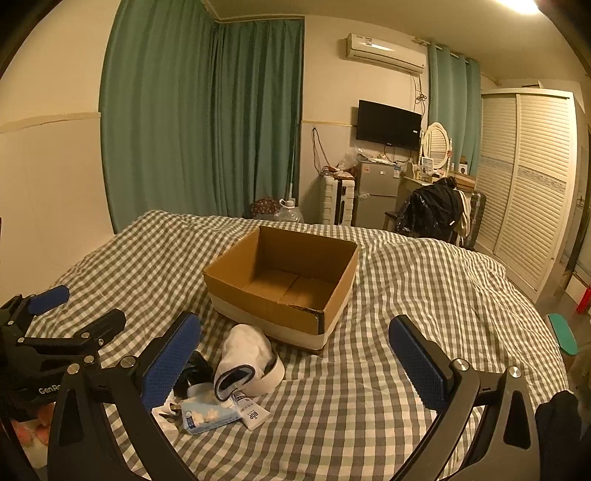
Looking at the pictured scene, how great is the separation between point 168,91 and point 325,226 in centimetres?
141.4

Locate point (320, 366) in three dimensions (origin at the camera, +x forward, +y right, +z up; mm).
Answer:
(293, 36, -168)

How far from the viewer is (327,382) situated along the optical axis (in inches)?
9.90

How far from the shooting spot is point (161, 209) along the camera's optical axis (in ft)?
4.15

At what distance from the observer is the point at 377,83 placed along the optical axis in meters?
1.81

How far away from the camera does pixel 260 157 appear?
7.416 feet

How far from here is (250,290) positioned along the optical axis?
46.9 cm

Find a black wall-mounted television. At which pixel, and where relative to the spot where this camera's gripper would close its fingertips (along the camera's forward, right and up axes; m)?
(388, 125), offset (1.823, 0.959, 1.300)

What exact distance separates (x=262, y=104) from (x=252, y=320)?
2.30 m

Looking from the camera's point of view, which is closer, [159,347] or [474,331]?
[159,347]

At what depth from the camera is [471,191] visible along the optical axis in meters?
1.79

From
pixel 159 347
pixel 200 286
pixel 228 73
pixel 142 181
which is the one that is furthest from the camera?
pixel 228 73

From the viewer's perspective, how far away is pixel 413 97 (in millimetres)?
1846

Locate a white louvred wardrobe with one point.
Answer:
(524, 185)

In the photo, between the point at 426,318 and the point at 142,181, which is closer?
the point at 426,318

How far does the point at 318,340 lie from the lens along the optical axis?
0.31 metres

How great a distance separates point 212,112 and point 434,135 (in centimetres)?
239.0

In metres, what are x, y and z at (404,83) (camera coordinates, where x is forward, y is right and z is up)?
(1.786, 1.194, 1.793)

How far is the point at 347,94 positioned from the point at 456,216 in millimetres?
1620
